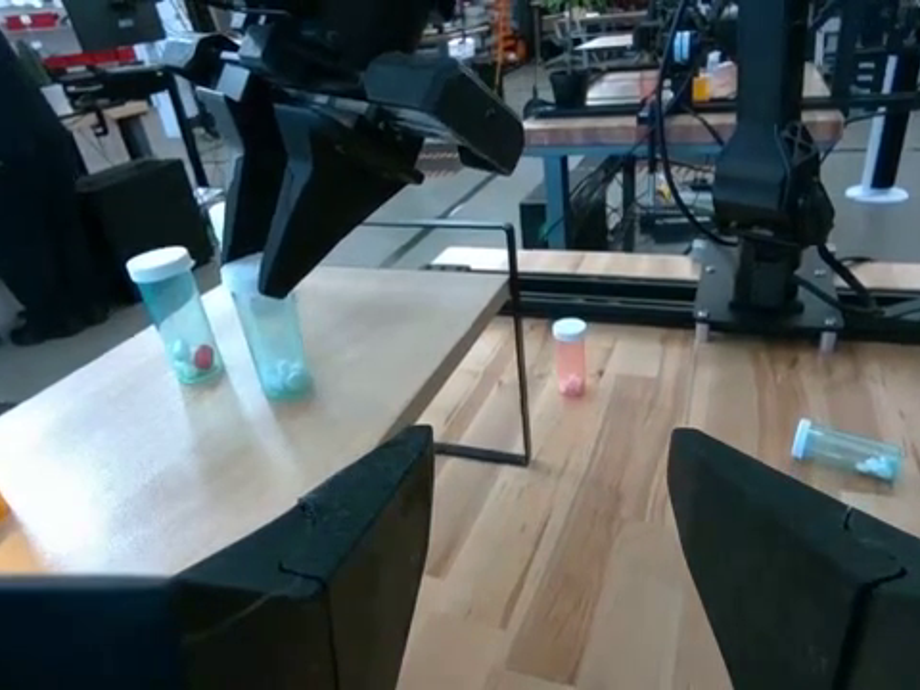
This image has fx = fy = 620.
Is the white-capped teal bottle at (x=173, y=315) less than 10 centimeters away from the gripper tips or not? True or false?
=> false
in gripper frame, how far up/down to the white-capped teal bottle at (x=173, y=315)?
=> 2.7 centimeters down
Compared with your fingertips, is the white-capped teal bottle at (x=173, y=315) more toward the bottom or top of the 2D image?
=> top
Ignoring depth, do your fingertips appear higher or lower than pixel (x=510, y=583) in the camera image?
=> higher
